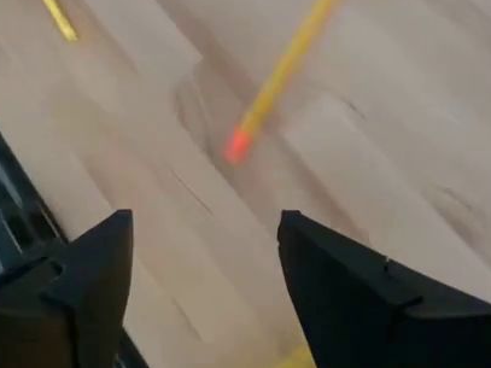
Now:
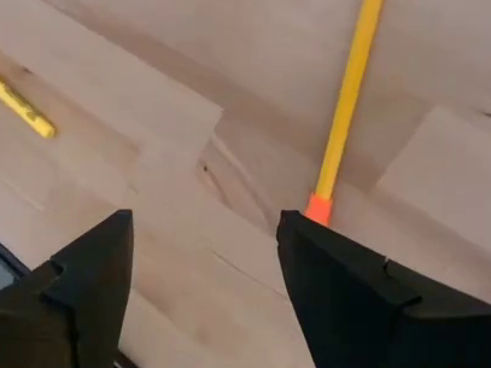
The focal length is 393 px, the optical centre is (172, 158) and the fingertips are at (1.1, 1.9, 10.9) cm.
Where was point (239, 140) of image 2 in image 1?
[205, 79]
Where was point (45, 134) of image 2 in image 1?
[67, 35]
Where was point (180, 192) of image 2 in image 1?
[153, 106]
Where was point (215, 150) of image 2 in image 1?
[187, 82]
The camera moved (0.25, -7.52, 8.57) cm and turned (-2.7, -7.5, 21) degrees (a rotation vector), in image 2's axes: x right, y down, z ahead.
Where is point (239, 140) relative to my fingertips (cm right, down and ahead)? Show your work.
In image 1: (205, 79)
Lens distortion: small
Without the rotation = (205, 79) rotated by (2.7, 7.5, -21) degrees = (222, 42)
Parallax in y = 42 - 140 = -98 px
Pixels from centre = 42 - 158 = -116 px
Depth = (focal length × move down - pixels from centre × move ahead) / parallax = (393 × (-7.52) - (-116) × 8.57) / (-98) = (-2955.36 - (-994.12)) / (-98) = -1961.24 / (-98) = 20.0 cm
Right of the camera = (x - centre x) × depth / focal length = (239 - 172) × 20.0 / 393 = 3.4 cm
Down from the camera = (y - centre y) × depth / focal length = (140 - 158) × 20.0 / 393 = -0.9 cm
Offset = (right, down, depth) - fingertips = (3.4, -0.9, 20.0) - (1.1, 1.9, 10.9) = (2.3, -2.8, 9.1) cm
Between the fingers? no
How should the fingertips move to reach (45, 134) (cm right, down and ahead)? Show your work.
In image 1: (67, 35)
Lens distortion: small
Without the rotation = (67, 35) rotated by (2.7, 7.5, -21) degrees = (79, 55)
Parallax in y = 55 - 134 = -79 px
Pixels from centre = 55 - 158 = -103 px
Depth = (focal length × move down - pixels from centre × move ahead) / parallax = (393 × (-7.52) - (-103) × 8.57) / (-79) = (-2955.36 - (-882.71)) / (-79) = -2072.65 / (-79) = 26.2 cm
Right of the camera = (x - centre x) × depth / focal length = (45 - 172) × 26.2 / 393 = -8.5 cm
Down from the camera = (y - centre y) × depth / focal length = (134 - 158) × 26.2 / 393 = -1.6 cm
Offset = (right, down, depth) - fingertips = (-8.5, -1.6, 26.2) - (1.1, 1.9, 10.9) = (-9.6, -3.5, 15.3) cm
Between the fingers? no
